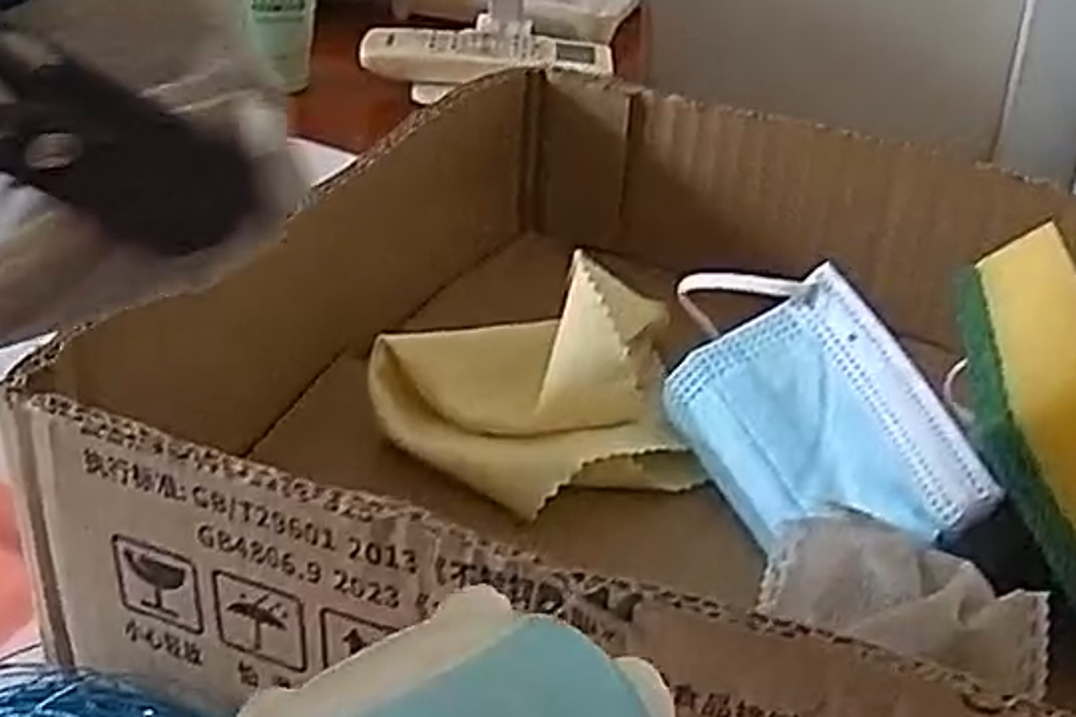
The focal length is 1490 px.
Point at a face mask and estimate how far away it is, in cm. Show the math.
Location: (802, 413)
Endpoints: (716, 483), (901, 349)
Span in pixels = sqrt((901 - 716)**2 + (483 - 349)**2) = 228 px
Real span ~ 5.4 cm
Distance = focal length * real span / span in pixels = 1490 * 5.4 / 228 = 35.3 cm
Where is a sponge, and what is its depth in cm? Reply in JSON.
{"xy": [1067, 431], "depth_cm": 28.6}
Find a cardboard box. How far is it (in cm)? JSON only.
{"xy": [226, 520], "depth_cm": 27.4}
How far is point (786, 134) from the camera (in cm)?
44.2
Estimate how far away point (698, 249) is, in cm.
47.5
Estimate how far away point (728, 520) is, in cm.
36.0
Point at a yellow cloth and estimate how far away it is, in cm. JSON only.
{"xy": [558, 405], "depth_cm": 36.4}
